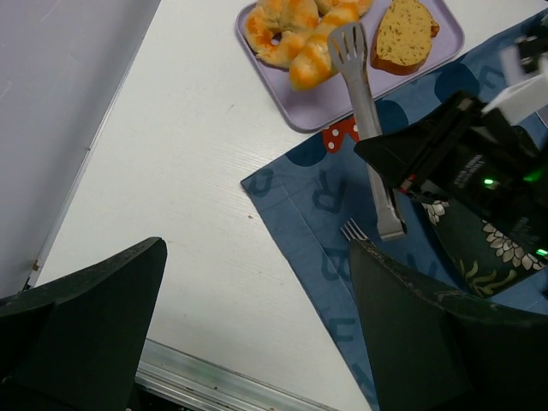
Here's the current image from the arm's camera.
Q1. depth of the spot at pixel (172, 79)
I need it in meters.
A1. 0.510 meters

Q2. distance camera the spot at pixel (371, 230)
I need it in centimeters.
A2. 48.1 centimeters

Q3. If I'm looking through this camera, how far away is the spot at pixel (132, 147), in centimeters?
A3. 49.7 centimeters

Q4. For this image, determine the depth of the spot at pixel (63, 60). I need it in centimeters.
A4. 42.7 centimeters

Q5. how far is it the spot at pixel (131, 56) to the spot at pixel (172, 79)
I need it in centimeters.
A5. 7.5 centimeters

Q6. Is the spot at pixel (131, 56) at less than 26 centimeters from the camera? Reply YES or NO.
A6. NO

